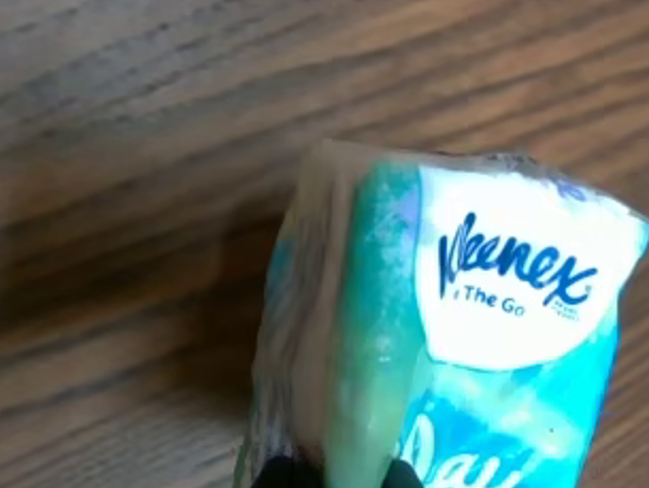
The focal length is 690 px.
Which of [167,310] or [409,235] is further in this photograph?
[167,310]

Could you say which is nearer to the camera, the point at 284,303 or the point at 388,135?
the point at 284,303

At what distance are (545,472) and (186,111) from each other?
87 mm

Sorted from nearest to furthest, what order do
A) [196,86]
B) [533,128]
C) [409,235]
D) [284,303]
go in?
[409,235] → [284,303] → [196,86] → [533,128]

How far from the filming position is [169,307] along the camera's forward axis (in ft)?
0.435

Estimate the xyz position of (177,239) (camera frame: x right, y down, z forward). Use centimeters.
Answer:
(-2.8, -0.1, 13.2)

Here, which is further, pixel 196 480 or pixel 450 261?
pixel 196 480

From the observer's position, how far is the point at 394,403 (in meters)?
0.083

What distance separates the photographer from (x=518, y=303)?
0.304 feet

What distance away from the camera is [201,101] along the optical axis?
0.130 m

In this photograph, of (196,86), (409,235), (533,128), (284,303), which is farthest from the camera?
(533,128)

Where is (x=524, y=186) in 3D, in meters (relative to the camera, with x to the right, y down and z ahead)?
(0.027, -0.008, 0.093)

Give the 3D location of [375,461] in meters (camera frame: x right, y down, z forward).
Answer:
(0.006, 0.025, 0.081)

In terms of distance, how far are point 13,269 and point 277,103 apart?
0.057 m

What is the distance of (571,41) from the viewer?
0.153 metres

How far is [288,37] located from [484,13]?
4.3 cm

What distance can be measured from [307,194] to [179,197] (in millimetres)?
35

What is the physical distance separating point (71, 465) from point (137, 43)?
7.9 cm

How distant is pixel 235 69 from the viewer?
132 mm

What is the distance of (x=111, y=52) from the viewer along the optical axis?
0.125 metres

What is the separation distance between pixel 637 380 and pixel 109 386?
0.124 meters

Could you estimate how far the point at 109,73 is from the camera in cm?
12.5

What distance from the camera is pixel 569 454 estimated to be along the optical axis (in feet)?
0.324
